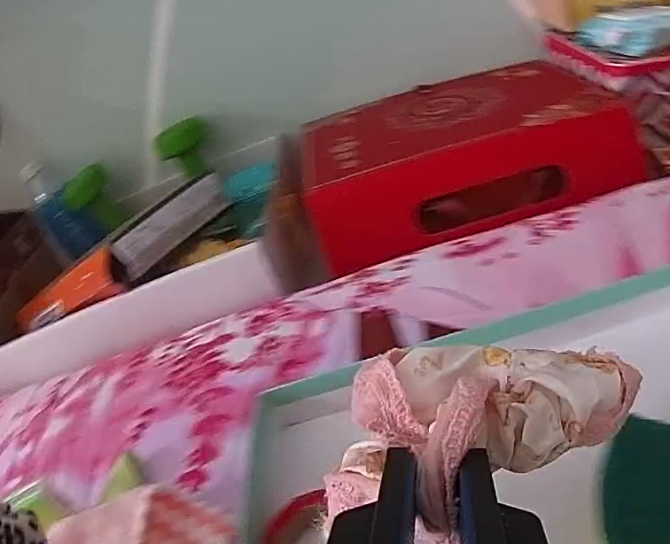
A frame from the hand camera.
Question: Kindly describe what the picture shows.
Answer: The picture shows a black gripper grasping a crumpled piece of fabric over a light-coloured tray, with a pink floral covering, a red box and assorted items behind it.

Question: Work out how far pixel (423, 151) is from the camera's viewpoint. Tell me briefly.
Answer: Approximately 49.7cm.

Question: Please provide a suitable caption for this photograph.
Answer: A gripper holds a bunched pink and cream cloth above a tray with a pale green rim.

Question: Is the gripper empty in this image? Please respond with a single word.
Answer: No

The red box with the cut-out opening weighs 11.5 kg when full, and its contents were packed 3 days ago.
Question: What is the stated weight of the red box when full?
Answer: The stated weight of the red box when full is 11.5 kg.

